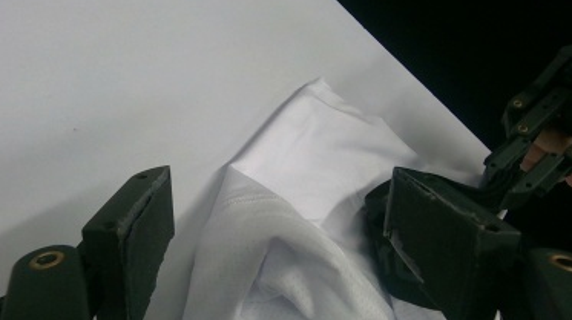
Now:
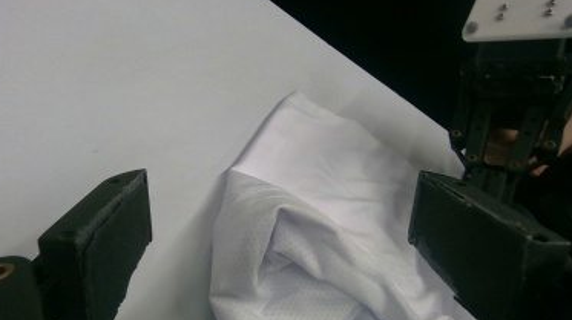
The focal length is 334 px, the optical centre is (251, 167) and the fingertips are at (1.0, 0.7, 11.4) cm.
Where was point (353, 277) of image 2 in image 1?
out of view
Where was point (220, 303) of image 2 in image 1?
out of view
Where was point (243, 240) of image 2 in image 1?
[230, 262]
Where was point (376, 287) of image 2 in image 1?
out of view
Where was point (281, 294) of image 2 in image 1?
out of view
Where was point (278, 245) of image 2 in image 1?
[267, 276]
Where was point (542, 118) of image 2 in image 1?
out of view
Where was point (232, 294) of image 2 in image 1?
out of view
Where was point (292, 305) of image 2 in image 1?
out of view
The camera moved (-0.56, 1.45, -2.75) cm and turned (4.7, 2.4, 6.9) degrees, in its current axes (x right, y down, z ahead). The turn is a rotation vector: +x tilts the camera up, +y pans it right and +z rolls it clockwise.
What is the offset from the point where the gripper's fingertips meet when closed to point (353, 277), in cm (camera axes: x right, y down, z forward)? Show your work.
In image 1: out of view, so can't triangulate
Estimated depth ≈ 14.6 cm
Right of the camera = (x - centre x) * depth / focal length = (353 - 251) * 14.6 / 334 = 4.5 cm
Down from the camera = (y - centre y) * depth / focal length = (277 - 167) * 14.6 / 334 = 4.8 cm
From the fingertips = (right, down, depth) - fingertips = (4.5, 4.8, 14.6) - (1.0, 0.7, 11.4) = (3.5, 4.1, 3.2) cm
Between the fingers? no
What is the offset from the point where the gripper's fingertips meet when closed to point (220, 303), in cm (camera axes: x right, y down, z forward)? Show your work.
In image 1: out of view, so can't triangulate
Estimated depth ≈ 14.3 cm
Right of the camera = (x - centre x) * depth / focal length = (220 - 251) * 14.3 / 334 = -1.3 cm
Down from the camera = (y - centre y) * depth / focal length = (303 - 167) * 14.3 / 334 = 5.8 cm
From the fingertips = (right, down, depth) - fingertips = (-1.3, 5.8, 14.3) - (1.0, 0.7, 11.4) = (-2.3, 5.1, 2.9) cm
Between the fingers? no
